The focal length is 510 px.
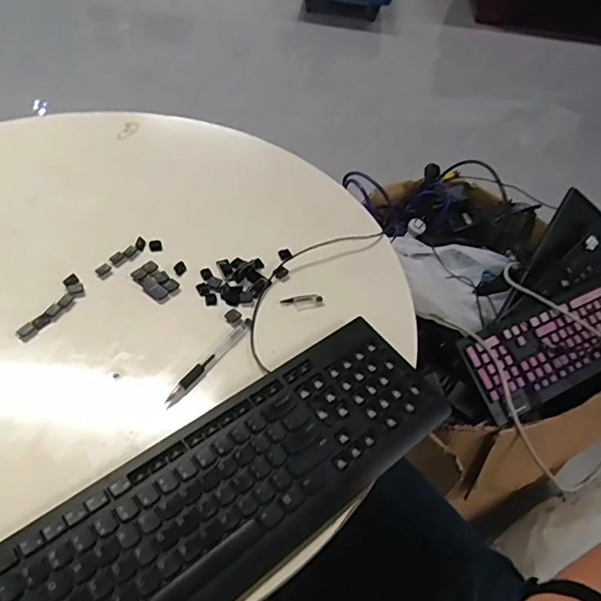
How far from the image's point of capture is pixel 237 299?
60.6 centimetres

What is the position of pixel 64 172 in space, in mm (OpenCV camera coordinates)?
(-346, -187, 752)

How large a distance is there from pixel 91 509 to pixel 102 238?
1.189 ft

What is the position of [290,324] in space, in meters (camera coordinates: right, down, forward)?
(-0.012, 0.028, 0.600)

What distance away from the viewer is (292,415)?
0.500m

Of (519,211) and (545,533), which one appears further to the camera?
(519,211)

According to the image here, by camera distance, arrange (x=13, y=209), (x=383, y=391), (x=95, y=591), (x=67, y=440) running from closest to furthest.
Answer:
(x=95, y=591)
(x=67, y=440)
(x=383, y=391)
(x=13, y=209)

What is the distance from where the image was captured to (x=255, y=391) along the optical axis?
1.705 feet

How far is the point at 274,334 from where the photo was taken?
0.582m

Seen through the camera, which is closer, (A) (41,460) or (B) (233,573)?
(B) (233,573)

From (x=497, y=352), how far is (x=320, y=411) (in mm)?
452

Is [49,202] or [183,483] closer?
[183,483]

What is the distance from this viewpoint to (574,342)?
89.8 cm

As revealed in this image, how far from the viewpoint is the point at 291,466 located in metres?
0.467

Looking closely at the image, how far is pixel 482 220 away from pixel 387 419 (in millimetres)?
778

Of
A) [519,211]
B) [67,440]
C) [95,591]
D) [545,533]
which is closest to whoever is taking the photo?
[95,591]

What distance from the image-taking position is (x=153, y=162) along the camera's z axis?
767 millimetres

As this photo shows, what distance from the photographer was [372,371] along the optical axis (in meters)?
0.552

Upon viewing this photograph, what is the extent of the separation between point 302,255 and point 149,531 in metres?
0.371

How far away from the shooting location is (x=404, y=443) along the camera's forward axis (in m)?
0.511

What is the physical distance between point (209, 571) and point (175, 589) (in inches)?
1.08

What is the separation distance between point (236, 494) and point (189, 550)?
57 mm

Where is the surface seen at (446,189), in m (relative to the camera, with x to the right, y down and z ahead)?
(0.343, -0.260, 1.208)
